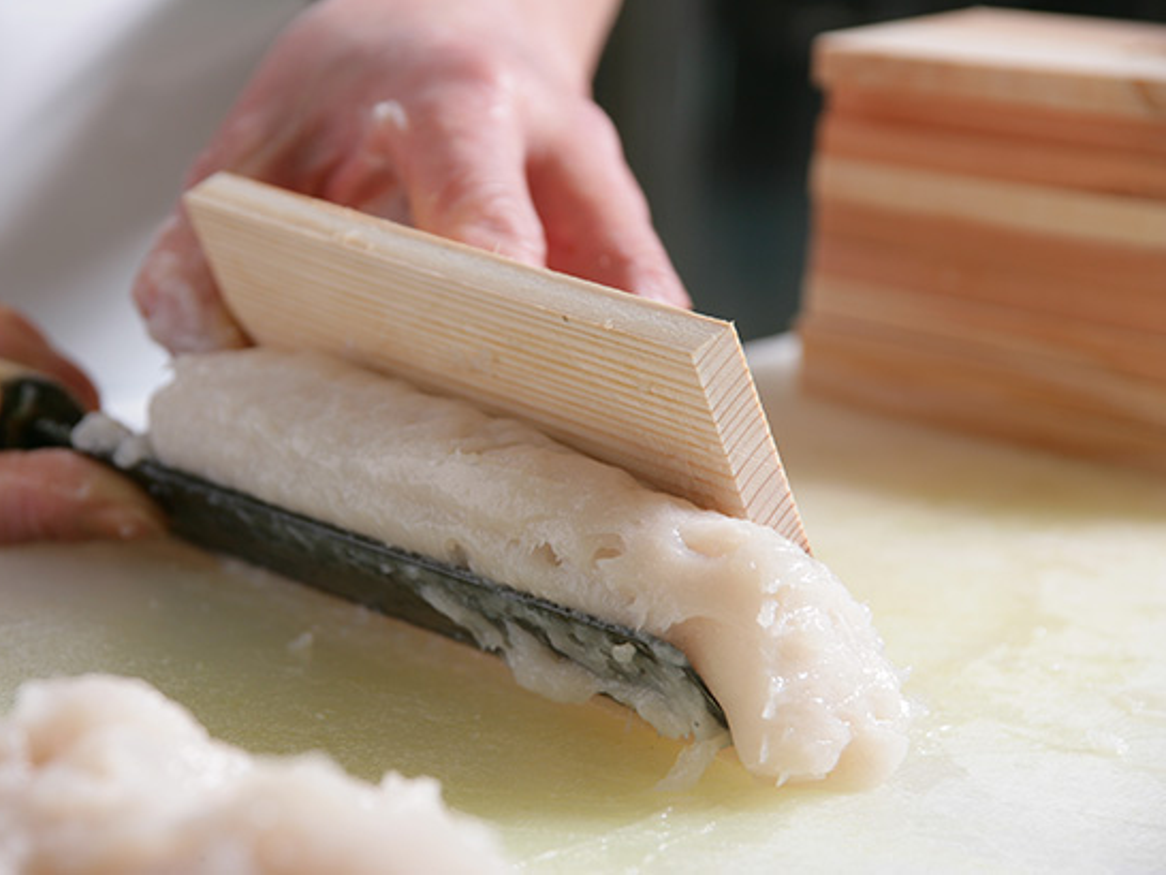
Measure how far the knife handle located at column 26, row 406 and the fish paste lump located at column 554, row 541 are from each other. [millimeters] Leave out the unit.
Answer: 144
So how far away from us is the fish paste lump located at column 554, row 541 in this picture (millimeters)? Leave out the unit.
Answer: 396
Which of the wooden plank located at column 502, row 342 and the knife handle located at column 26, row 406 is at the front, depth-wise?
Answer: wooden plank
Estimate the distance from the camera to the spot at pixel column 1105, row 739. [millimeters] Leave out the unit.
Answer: 392
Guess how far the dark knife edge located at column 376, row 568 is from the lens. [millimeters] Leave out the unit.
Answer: 426
